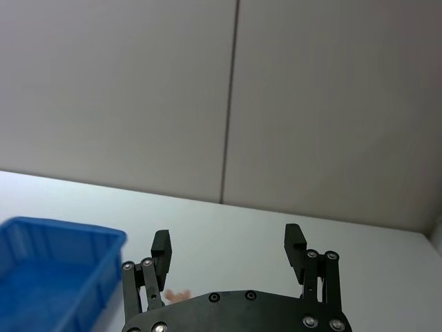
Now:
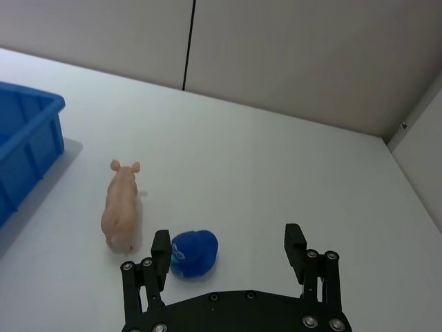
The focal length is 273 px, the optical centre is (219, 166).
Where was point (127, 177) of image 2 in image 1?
hidden
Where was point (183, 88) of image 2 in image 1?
[221, 201]
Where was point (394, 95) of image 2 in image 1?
[422, 192]
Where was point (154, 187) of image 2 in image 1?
hidden
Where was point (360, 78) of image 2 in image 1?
[384, 180]
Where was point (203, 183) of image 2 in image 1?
hidden
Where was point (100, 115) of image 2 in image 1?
[151, 237]
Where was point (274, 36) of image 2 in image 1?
[296, 154]
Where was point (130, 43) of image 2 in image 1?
[174, 169]
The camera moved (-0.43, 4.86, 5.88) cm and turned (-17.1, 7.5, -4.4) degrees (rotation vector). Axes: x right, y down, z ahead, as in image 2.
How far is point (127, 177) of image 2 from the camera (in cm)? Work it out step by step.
Match in image 1: hidden, so can't triangulate
Estimated depth ≈ 28.2 cm
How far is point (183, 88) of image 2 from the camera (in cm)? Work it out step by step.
Match in image 1: (221, 201)
Lens distortion: small
With the camera's turn undone = (221, 201) rotated by (17.1, -7.5, 4.4) degrees = (185, 117)
Shift in y = 117 − 88 = 29 px
Pixels from centre = 117 − 166 = -49 px
Depth = (focal length × move down − pixels from centre × move ahead) / shift = (273 × 4.86 − (-49) × 5.88) / 29 = (1326.78 − (-288.12)) / 29 = 1614.9 / 29 = 55.7 cm
